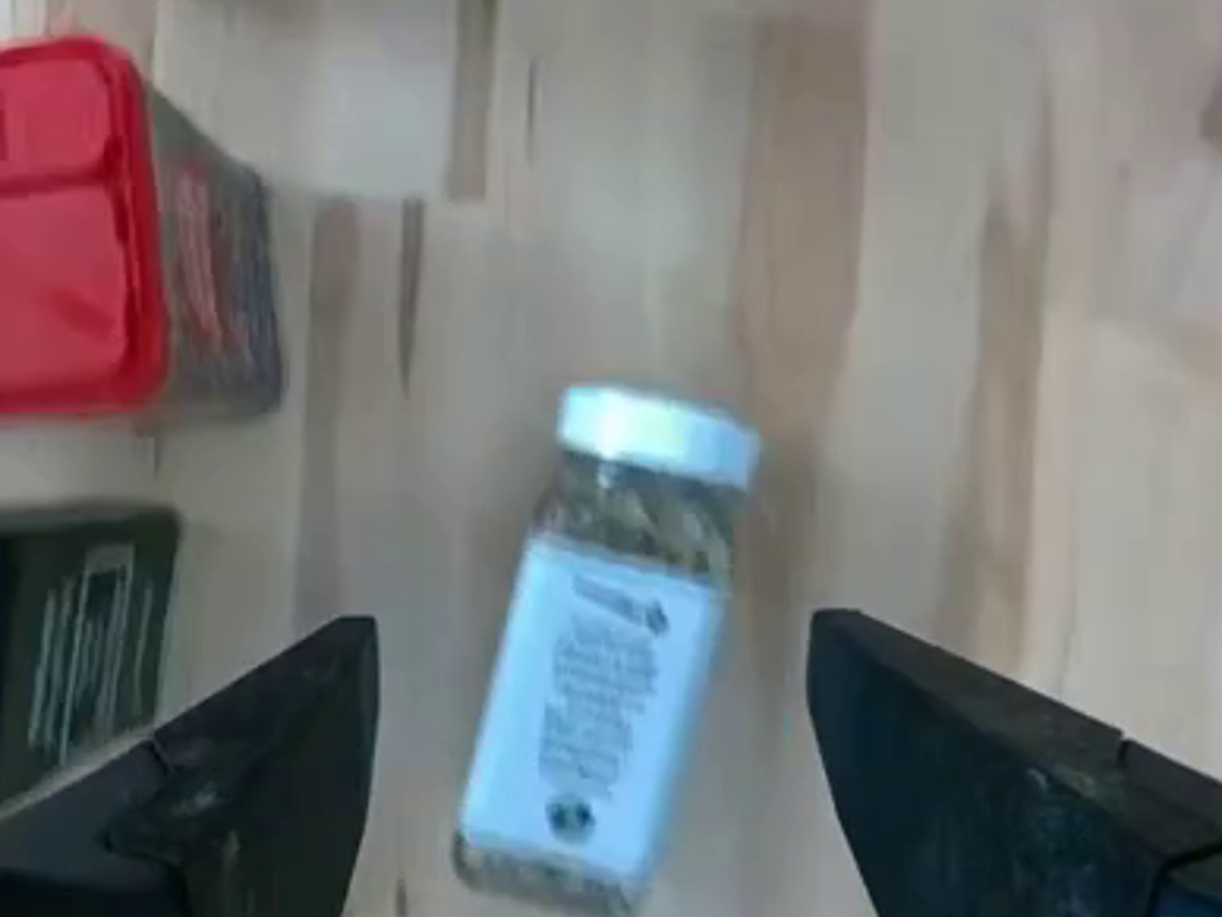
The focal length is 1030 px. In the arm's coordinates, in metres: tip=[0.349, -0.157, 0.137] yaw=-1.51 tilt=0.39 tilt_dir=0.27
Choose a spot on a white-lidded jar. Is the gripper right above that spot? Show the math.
White-lidded jar: pixel (618, 600)
Going straight down, the gripper lands at: (583, 596)
Gap right in the image ~ 0.007 m
Gap up in the image ~ 0.000 m
Image right, in the arm's axes = (cos(yaw), sin(yaw)) = (cos(-1.51), sin(-1.51)) = (0.061, -0.998)
Image up, in the arm's axes = (-sin(yaw), cos(yaw)) = (0.998, 0.061)
Move = gap right * image right + gap up * image up = 0.007 * (0.061, -0.998) + 0.000 * (0.998, 0.061) = (0.000, -0.007) m
Target = tip + move = (0.349, -0.157) + (0.000, -0.007) = (0.349, -0.164) m
Distance to move = sqrt(0.000**2 + (-0.007)**2) = 0.007 m
Lined up (within 0.02 m)? 0.007 < 0.02, so yes
